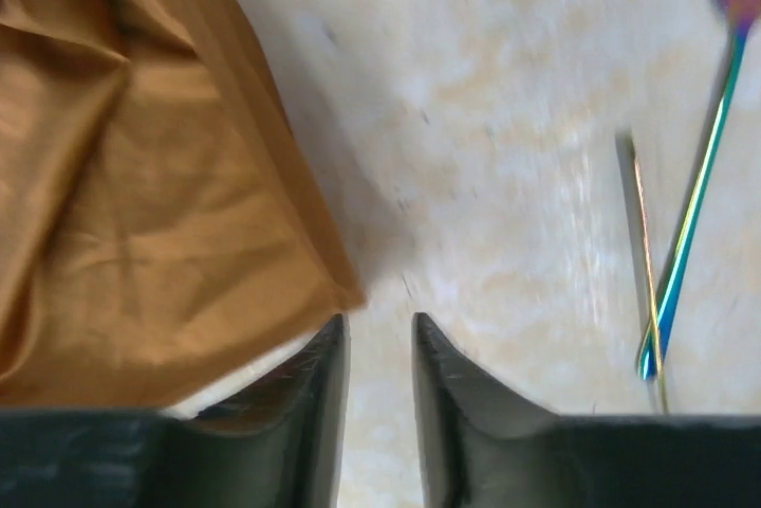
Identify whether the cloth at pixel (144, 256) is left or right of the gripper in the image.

Left.

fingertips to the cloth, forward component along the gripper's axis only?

8.0 centimetres.

